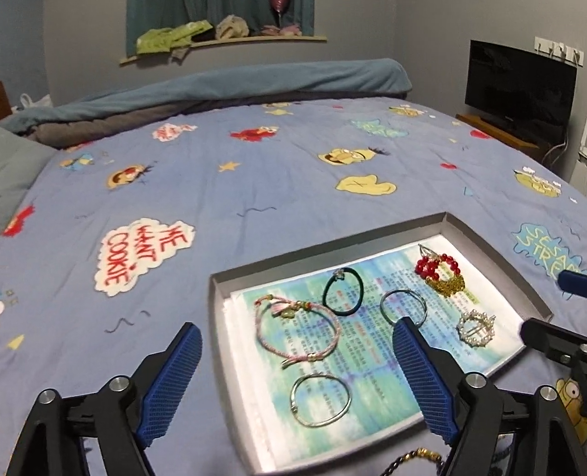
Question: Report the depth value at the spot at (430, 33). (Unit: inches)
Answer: 62.8 in

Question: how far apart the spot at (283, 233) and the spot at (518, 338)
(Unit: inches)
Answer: 12.0 in

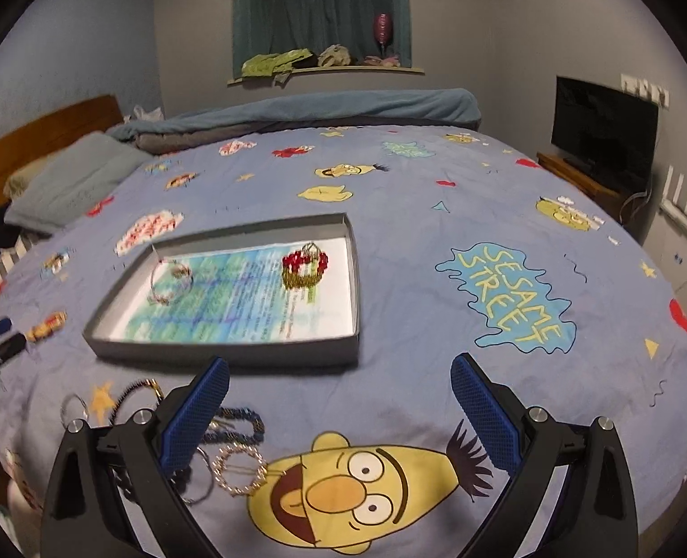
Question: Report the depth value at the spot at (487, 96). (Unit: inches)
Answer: 72.4 in

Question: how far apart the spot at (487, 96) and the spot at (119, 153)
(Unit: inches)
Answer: 108.1 in

